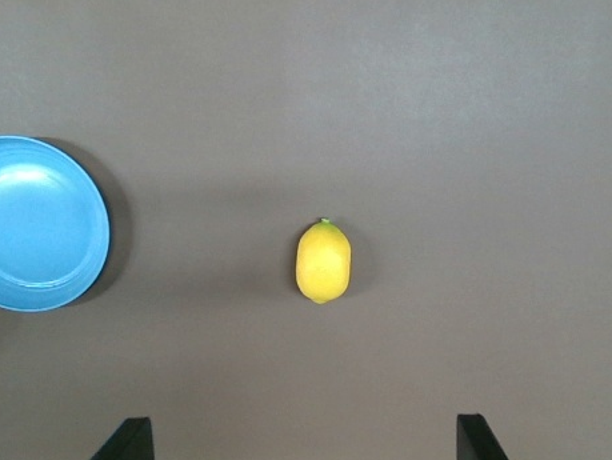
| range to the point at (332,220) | 59.9 centimeters |
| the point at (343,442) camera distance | 65.5 centimeters |
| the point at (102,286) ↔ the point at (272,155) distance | 26.0 centimeters |
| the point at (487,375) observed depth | 62.5 centimeters |
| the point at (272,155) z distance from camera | 58.9 centimeters |
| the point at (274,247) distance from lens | 61.0 centimeters |
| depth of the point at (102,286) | 63.4 centimeters |
